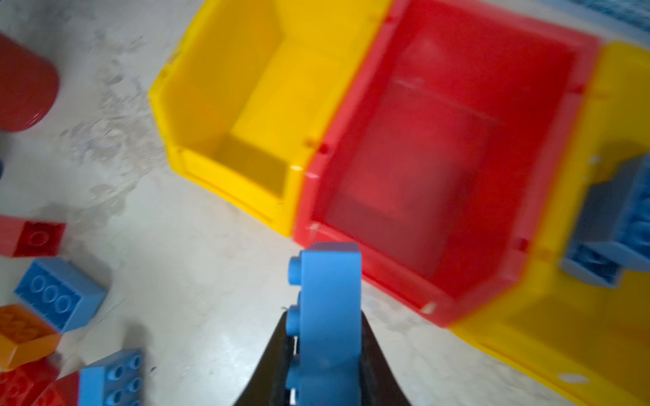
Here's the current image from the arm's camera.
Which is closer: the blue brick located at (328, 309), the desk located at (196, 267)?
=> the blue brick
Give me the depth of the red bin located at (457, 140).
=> ~20.8 cm
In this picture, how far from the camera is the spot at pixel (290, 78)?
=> ~23.7 cm
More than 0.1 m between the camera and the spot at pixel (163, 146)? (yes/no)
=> yes
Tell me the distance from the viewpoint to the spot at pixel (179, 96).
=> ~17.1 cm
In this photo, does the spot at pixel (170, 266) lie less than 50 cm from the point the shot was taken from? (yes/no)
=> yes
